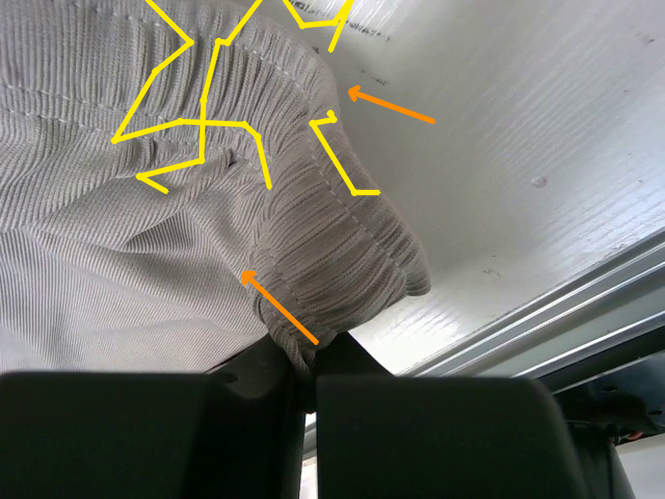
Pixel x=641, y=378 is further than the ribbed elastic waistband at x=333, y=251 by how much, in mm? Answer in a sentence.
In this image, pixel x=641, y=378 is behind the ribbed elastic waistband at x=333, y=251 by roughly 85 millimetres.

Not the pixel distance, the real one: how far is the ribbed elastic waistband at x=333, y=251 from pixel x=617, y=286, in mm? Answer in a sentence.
The 3D distance between the ribbed elastic waistband at x=333, y=251 and pixel x=617, y=286 comes to 133 millimetres.

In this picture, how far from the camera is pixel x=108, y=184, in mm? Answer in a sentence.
The depth at pixel x=108, y=184 is 118 millimetres.

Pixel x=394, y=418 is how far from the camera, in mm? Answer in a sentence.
From the look of it, pixel x=394, y=418 is 31 millimetres from the camera.

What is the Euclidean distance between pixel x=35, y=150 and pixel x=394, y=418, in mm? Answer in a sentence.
Measured in 3D, the distance from pixel x=35, y=150 to pixel x=394, y=418 is 117 millimetres.

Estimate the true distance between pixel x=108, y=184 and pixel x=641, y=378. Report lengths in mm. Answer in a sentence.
Pixel x=108, y=184 and pixel x=641, y=378 sit about 235 millimetres from each other.

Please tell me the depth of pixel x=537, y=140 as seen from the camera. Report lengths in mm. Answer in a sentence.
The camera sees pixel x=537, y=140 at a depth of 111 millimetres.

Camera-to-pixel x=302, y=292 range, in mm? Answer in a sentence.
In camera coordinates, pixel x=302, y=292 has a depth of 105 millimetres.

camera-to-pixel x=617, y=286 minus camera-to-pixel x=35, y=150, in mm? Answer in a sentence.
Pixel x=617, y=286 is more remote from the camera than pixel x=35, y=150 by 61 millimetres.

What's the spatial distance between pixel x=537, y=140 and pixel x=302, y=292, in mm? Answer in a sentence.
A straight line from pixel x=537, y=140 to pixel x=302, y=292 would be 76 millimetres long.

